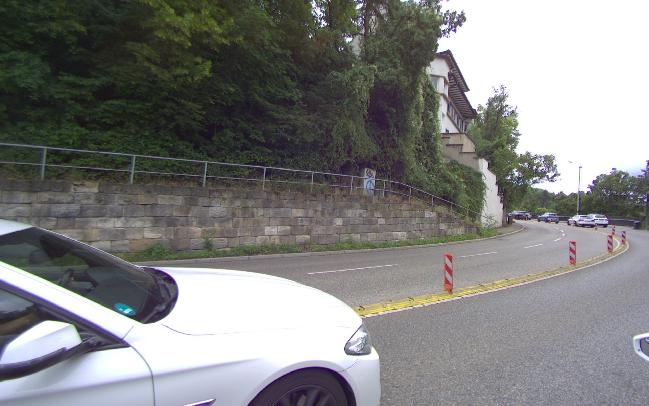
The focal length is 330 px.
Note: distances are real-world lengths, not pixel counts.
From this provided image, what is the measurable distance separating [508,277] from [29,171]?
12.8 meters

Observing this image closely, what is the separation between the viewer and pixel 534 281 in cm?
721

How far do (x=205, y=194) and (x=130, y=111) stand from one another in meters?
3.64

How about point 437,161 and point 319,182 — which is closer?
point 319,182

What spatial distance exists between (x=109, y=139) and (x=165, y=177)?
1.88 metres

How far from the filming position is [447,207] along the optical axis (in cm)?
1887

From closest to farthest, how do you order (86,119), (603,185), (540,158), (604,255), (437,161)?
1. (86,119)
2. (604,255)
3. (437,161)
4. (540,158)
5. (603,185)

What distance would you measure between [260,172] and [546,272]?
9922 mm

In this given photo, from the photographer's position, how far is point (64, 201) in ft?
27.8

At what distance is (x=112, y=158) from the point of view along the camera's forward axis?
33.8 ft

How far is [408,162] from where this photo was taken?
17.6 meters

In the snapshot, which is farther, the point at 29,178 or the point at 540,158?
the point at 540,158

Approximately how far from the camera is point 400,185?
18825 millimetres

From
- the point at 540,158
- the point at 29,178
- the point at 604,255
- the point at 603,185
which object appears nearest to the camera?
the point at 29,178

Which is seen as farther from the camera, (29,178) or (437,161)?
(437,161)

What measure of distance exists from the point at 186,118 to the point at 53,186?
430 centimetres

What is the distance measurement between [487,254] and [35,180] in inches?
529

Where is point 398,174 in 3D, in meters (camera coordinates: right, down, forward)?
(3.94, -1.63, 18.27)

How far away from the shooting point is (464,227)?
19.5 meters

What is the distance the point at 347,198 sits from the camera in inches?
529

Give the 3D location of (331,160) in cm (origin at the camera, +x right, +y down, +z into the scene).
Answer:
(22, -190, 1479)

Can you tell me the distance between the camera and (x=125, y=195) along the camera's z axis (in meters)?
9.13

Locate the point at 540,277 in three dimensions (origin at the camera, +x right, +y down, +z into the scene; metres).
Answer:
(4.91, 1.60, 7.65)
